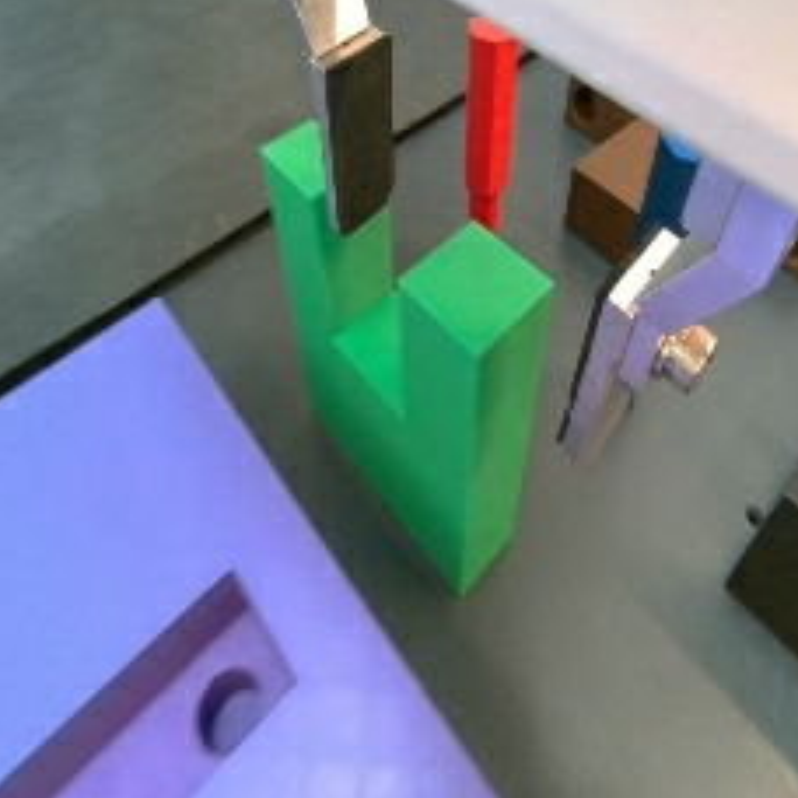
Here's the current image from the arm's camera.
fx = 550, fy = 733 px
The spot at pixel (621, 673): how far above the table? About 0 mm
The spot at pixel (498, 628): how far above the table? About 0 mm
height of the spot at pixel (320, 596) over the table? About 54 mm
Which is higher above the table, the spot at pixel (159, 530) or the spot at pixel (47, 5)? The spot at pixel (47, 5)
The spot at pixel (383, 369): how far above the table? About 54 mm
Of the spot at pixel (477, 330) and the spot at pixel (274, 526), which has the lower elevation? The spot at pixel (274, 526)
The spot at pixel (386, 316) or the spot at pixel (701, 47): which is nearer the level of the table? The spot at pixel (386, 316)
